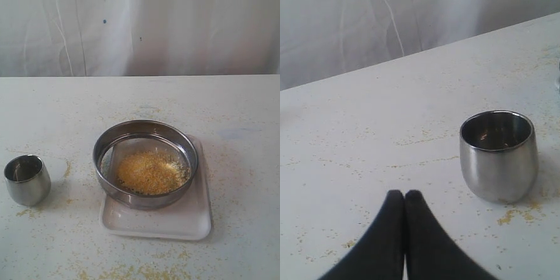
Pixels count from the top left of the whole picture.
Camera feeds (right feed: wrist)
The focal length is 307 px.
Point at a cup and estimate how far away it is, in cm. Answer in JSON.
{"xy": [499, 154], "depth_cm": 27.2}
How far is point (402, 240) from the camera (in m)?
0.09
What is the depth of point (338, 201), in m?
0.37
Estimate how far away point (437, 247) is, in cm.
7.7
